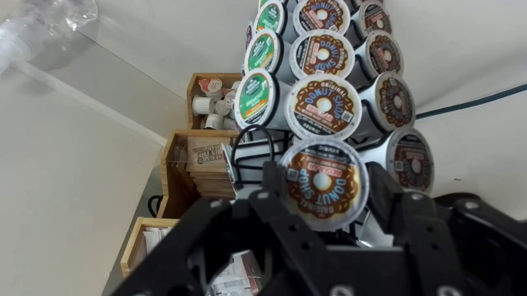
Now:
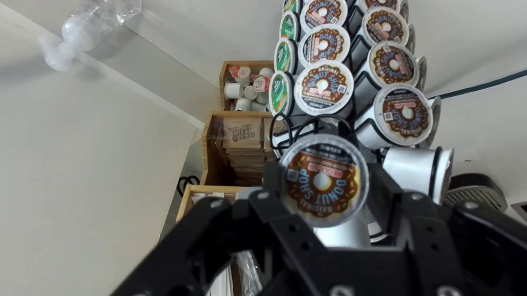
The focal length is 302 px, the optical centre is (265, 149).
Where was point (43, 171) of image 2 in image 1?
out of view
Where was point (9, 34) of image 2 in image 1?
out of view
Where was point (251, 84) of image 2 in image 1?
[222, 98]
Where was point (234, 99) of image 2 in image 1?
[205, 115]
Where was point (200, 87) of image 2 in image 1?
[167, 101]
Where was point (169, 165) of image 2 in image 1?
[126, 189]
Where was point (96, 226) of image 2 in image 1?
[29, 266]
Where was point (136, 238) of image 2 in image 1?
[81, 277]
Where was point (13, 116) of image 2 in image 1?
out of view
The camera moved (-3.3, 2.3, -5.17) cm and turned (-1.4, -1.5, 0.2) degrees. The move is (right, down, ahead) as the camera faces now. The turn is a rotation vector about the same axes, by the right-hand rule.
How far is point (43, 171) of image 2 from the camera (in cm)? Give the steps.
In image 1: out of view, so can't triangulate
Estimated depth ≈ 39.6 cm
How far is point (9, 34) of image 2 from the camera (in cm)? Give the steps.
In image 1: out of view, so can't triangulate
Estimated depth ≈ 42.7 cm
